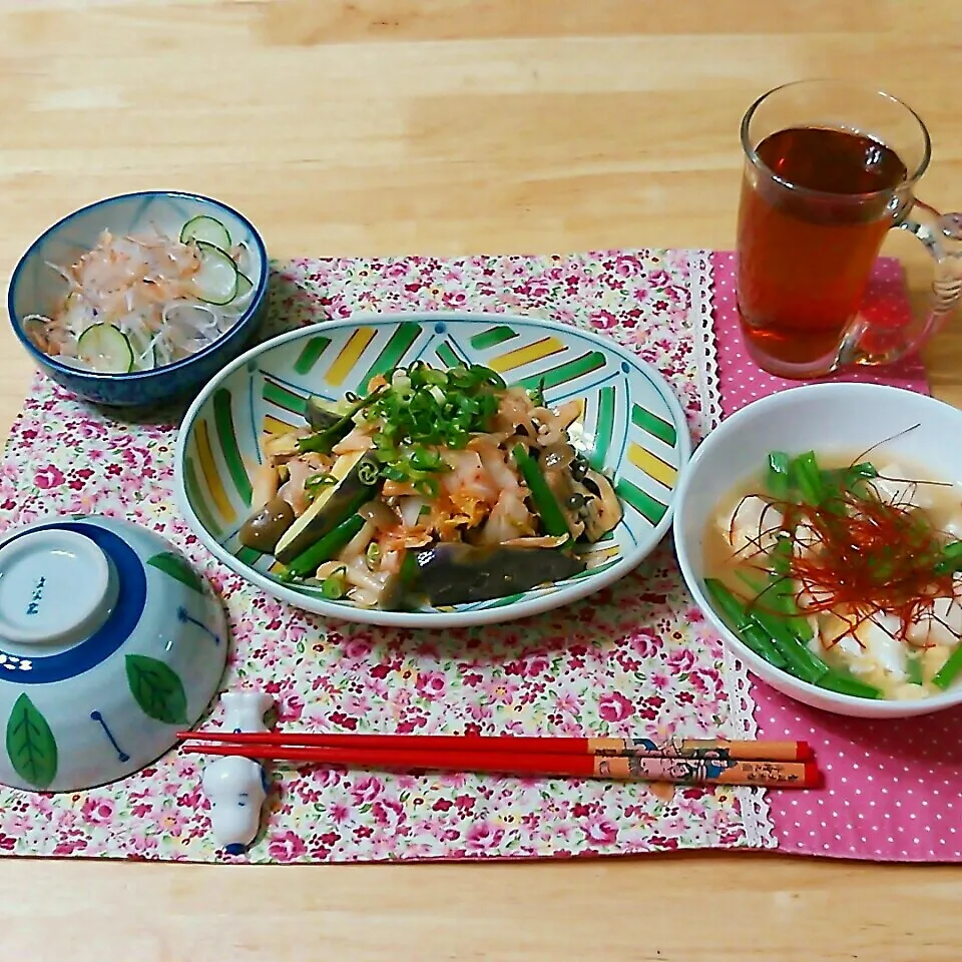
Q1. From the camera, how far is the red chopstick at [540, 765]?
A1. 55.3 cm

Q2. Guess how far point [220, 801] is from the lens.
A2. 54.8 cm

Q3. camera to point [194, 92] distance pls
A3. 84.6 cm

Q4. Out of the blue and white bowl at [131, 220] and the ceramic chopstick rest, which is closer in?
A4. the ceramic chopstick rest

Q5. Is the eggplant slice at [480, 572] less than 24 cm from the camera?
A5. no

Q6. Tell me the distance between the camera and the large oval ceramic plate.
A6. 67.2 cm

Q7. distance camera the cucumber slice at [215, 275]
A7. 68.4 cm

Q8. What depth does the camera see point [661, 572] at?
A8. 60.7 cm

